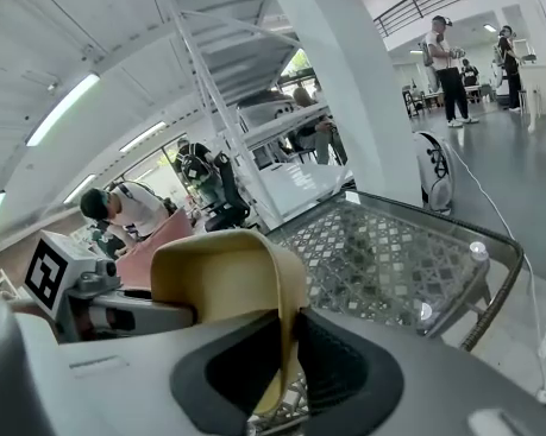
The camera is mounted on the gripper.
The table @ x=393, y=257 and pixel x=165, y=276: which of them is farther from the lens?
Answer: That would be the table @ x=393, y=257.
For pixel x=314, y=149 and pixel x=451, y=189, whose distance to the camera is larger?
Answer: Pixel x=314, y=149 is deeper.
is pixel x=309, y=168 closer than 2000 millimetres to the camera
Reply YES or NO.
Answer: YES
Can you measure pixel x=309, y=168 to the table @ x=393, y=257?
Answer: Around 1241 millimetres, point to point.
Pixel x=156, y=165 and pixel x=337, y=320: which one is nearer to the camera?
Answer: The closer one is pixel x=337, y=320.
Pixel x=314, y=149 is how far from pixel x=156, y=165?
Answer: Around 4747 millimetres.
